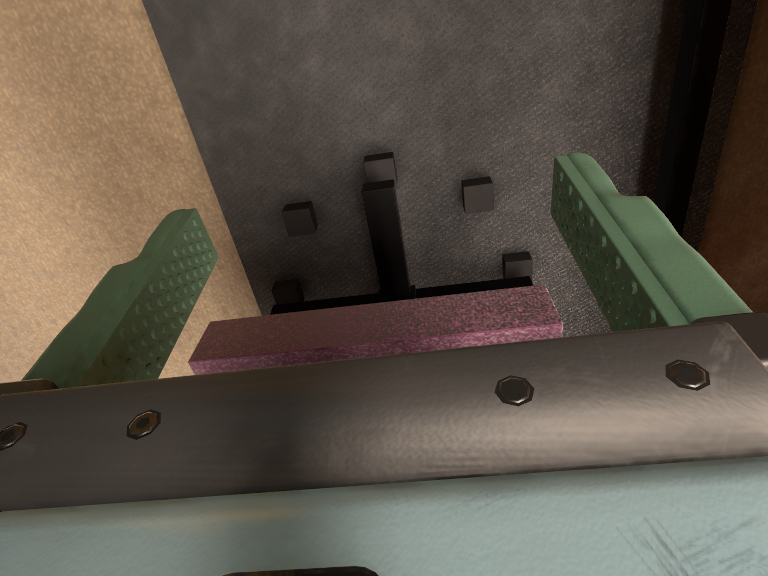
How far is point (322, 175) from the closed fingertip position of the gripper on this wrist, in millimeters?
881

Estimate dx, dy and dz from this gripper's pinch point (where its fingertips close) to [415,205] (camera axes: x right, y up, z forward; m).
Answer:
(0.072, 0.155, 0.877)

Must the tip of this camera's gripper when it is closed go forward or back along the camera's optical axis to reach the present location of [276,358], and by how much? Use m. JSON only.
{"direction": "forward", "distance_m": 0.408}

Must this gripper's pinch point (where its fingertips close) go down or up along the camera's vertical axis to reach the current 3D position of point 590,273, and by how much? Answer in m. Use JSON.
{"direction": "down", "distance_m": 0.021}

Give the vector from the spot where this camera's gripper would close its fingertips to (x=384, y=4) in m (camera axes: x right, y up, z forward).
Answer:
(0.004, 0.469, 0.669)

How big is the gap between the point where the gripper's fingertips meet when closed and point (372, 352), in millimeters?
411

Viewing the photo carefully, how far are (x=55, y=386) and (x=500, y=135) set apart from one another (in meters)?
0.952

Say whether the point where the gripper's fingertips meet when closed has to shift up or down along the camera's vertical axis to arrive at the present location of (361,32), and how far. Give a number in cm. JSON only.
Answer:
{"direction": "up", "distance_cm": 43.4}

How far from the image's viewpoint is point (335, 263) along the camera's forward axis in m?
1.117

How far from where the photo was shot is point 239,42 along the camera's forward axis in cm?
86.0

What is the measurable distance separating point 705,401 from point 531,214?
103.1 centimetres

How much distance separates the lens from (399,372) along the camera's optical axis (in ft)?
0.214

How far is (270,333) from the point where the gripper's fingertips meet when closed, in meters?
0.466

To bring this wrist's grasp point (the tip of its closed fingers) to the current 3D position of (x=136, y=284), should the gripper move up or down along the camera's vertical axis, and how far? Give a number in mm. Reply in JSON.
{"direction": "down", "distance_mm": 24}

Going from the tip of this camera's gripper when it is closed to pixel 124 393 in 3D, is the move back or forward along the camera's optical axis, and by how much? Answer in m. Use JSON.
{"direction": "back", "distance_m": 0.080}

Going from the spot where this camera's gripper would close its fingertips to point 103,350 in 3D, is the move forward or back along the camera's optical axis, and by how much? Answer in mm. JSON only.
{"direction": "back", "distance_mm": 49}

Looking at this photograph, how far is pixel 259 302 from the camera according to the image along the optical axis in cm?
118.8

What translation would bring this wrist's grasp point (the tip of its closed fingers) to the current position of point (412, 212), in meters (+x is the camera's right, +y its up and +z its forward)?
(0.066, 0.141, 0.886)

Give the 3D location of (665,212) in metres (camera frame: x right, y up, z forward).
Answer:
(0.511, 0.137, 0.855)

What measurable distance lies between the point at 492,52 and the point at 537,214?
1.141 ft
